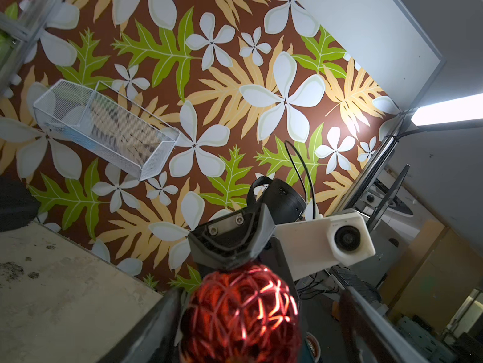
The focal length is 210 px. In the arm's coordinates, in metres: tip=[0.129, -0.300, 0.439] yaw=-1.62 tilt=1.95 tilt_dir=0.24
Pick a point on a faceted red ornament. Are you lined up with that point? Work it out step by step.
Faceted red ornament: pixel (239, 322)
Where the gripper would land if lowered vertically: (261, 300)
Error right in the picture ≈ -0.007 m
Error up in the picture ≈ -0.012 m
Picture right, in the arm's axes = (cos(yaw), sin(yaw)) = (cos(-1.62), sin(-1.62)) = (-0.049, -0.999)
Picture up, in the arm's axes = (-sin(yaw), cos(yaw)) = (0.999, -0.049)
Move = error right · picture right + error up · picture up = -0.007 · (-0.049, -0.999) + (-0.012) · (0.999, -0.049) = (-0.012, 0.008) m
New position = tip + move = (0.129, -0.300) + (-0.012, 0.008) = (0.117, -0.292) m
Length of the move = √((-0.012)² + 0.008²) = 0.014 m
Lined up (within 0.02 m)? 0.014 < 0.02, so yes
